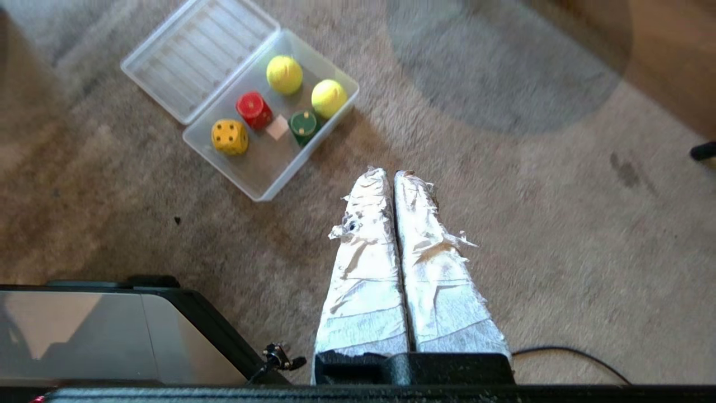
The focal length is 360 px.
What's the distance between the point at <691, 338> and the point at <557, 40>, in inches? 24.3 in
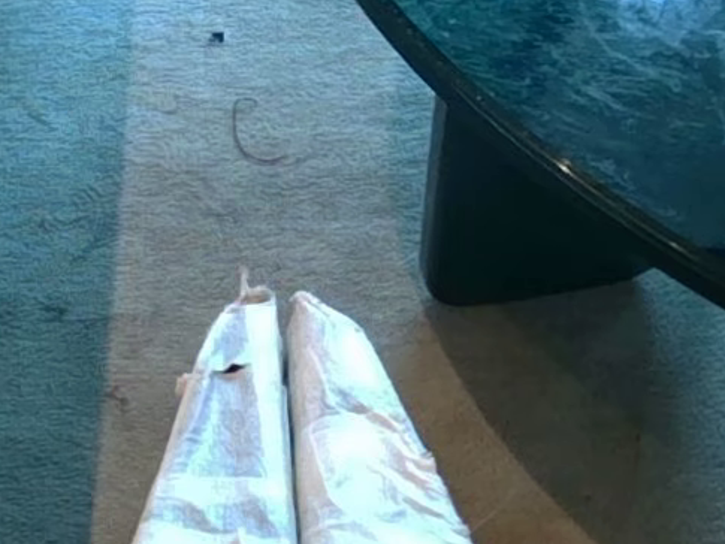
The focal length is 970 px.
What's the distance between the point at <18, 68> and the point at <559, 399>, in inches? 26.6 in
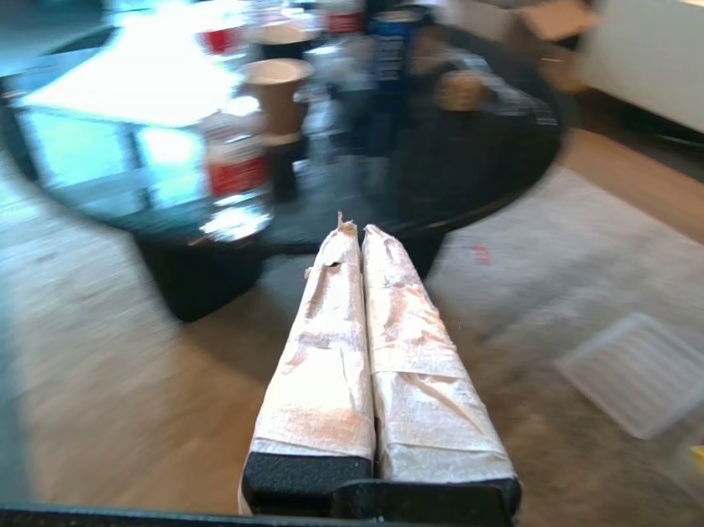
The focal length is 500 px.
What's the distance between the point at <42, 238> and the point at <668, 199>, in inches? 64.9 in
